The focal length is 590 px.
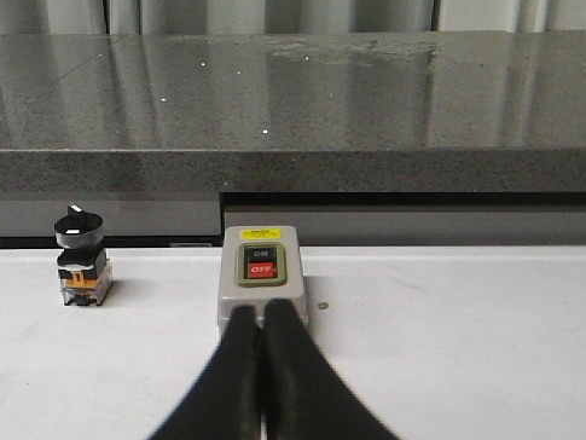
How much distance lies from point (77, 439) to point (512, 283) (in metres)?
0.347

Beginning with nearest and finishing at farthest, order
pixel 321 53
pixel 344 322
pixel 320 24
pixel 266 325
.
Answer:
pixel 266 325 < pixel 344 322 < pixel 321 53 < pixel 320 24

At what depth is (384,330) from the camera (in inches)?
17.32

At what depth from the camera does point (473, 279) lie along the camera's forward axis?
505 mm

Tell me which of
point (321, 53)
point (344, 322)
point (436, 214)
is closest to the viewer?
point (344, 322)

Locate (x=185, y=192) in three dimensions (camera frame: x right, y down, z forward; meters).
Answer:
(-0.096, -0.024, 0.525)

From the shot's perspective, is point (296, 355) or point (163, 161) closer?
point (296, 355)

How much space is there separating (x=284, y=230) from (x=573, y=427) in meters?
0.225

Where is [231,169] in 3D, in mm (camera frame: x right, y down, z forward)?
(-53, -43, 507)

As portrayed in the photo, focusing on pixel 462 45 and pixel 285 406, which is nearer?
pixel 285 406

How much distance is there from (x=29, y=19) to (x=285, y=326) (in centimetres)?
112.7

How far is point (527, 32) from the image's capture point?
1.088 metres

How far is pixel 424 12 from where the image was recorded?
1071 mm

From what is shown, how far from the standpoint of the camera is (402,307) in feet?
1.526

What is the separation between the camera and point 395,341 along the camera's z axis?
429 mm

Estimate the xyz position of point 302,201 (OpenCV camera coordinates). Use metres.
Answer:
(0.009, -0.017, 0.542)

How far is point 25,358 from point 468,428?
28.4 centimetres

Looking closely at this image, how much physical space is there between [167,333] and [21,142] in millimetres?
224

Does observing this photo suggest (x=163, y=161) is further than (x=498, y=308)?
Yes

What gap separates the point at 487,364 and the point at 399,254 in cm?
14.9

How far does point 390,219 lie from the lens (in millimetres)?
546

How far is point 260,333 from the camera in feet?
0.326

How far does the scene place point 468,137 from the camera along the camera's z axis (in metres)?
0.536
